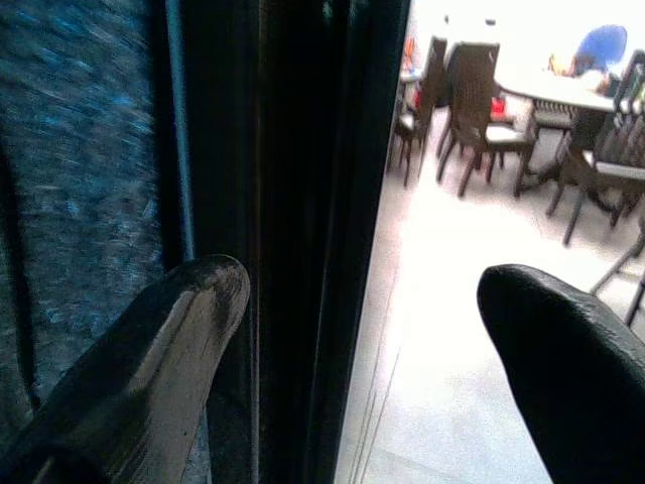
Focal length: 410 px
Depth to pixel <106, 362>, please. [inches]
2.4 in.
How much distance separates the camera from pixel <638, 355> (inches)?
2.4 in.
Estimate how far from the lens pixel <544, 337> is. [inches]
3.0 in.
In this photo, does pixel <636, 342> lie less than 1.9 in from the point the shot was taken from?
No.
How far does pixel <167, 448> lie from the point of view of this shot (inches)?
2.5 in.
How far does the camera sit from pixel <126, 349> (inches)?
2.4 in.
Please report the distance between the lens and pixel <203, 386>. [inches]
3.1 in.
